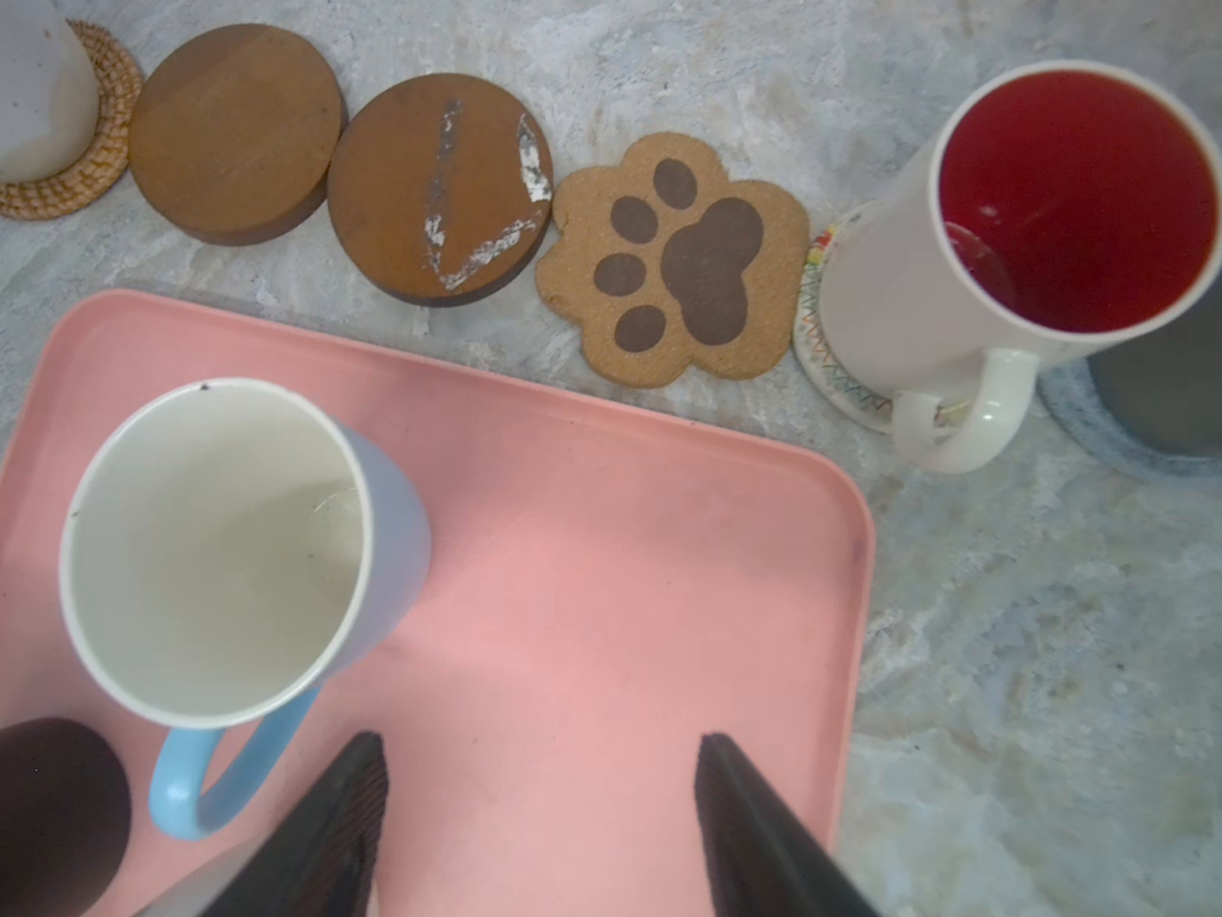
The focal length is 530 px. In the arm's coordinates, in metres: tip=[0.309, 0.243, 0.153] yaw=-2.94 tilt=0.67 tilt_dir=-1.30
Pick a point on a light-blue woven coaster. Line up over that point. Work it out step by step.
Light-blue woven coaster: at (1090, 430)
Where the gripper would land: (564, 655)
Error right in the image ≈ 0.228 m
Error up in the image ≈ 0.092 m
Image right, in the arm's axes = (cos(yaw), sin(yaw)) = (cos(-2.94), sin(-2.94)) = (-0.980, -0.200)
Image up, in the arm's axes = (-sin(yaw), cos(yaw)) = (0.200, -0.980)
Move = error right × image right + error up × image up = 0.228 × (-0.980, -0.200) + 0.092 × (0.200, -0.980) = (-0.205, -0.136) m
Goal = tip + move = (0.309, 0.243) + (-0.205, -0.136) = (0.104, 0.107) m
Distance to move = √((-0.205)² + (-0.136)²) = 0.246 m
Lined up already (within 0.02 m)? 0.246 ≥ 0.02, so no
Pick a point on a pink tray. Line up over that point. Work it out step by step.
Pink tray: at (600, 559)
Where the gripper would land: (564, 655)
Error right in the image ≈ 0.015 m
Error up in the image ≈ 0.039 m
Image right, in the arm's axes = (cos(yaw), sin(yaw)) = (cos(-2.94), sin(-2.94)) = (-0.980, -0.200)
Image up, in the arm's axes = (-sin(yaw), cos(yaw)) = (0.200, -0.980)
Move = error right × image right + error up × image up = 0.015 × (-0.980, -0.200) + 0.039 × (0.200, -0.980) = (-0.007, -0.041) m
Goal = tip + move = (0.309, 0.243) + (-0.007, -0.041) = (0.302, 0.202) m
Distance to move = √((-0.007)² + (-0.041)²) = 0.042 m
Lined up already (within 0.02 m)? 0.042 ≥ 0.02, so no
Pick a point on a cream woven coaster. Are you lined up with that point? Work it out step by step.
Cream woven coaster: at (816, 338)
Where the gripper would land: (564, 655)
Error right in the image ≈ 0.116 m
Error up in the image ≈ 0.133 m
Image right, in the arm's axes = (cos(yaw), sin(yaw)) = (cos(-2.94), sin(-2.94)) = (-0.980, -0.200)
Image up, in the arm's axes = (-sin(yaw), cos(yaw)) = (0.200, -0.980)
Move = error right × image right + error up × image up = 0.116 × (-0.980, -0.200) + 0.133 × (0.200, -0.980) = (-0.087, -0.154) m
Goal = tip + move = (0.309, 0.243) + (-0.087, -0.154) = (0.222, 0.089) m
Distance to move = √((-0.087)² + (-0.154)²) = 0.177 m
Lined up (within 0.02 m)? 0.177 ≥ 0.02, so no
